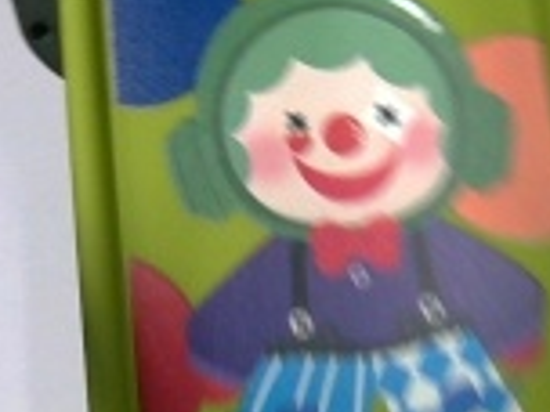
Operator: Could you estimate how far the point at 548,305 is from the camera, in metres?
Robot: 0.125
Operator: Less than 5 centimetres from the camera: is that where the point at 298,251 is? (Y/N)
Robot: N
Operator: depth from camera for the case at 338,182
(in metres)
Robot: 0.129
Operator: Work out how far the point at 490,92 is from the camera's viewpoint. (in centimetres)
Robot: 12.9
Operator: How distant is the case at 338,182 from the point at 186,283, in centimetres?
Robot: 3.0
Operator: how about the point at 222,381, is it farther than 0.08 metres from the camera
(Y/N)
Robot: Y
